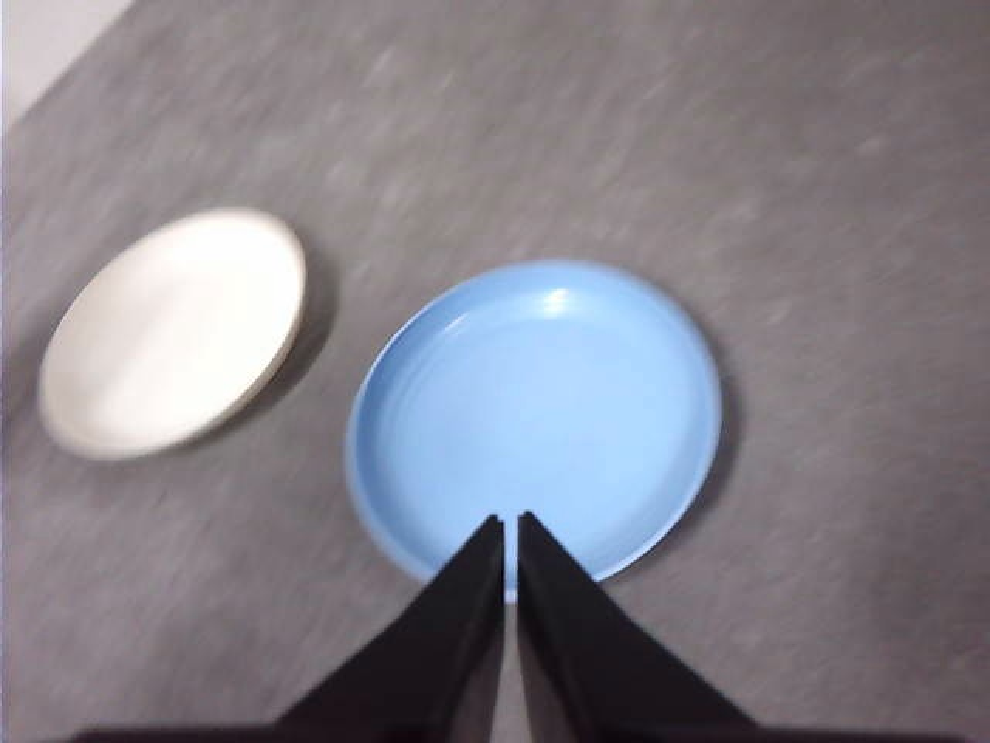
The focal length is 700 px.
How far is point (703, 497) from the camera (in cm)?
34.6
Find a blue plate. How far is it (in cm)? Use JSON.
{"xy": [548, 390], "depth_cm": 39.5}
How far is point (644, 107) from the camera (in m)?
0.502
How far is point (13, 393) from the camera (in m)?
0.527
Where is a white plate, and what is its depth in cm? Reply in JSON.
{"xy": [183, 325], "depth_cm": 50.5}
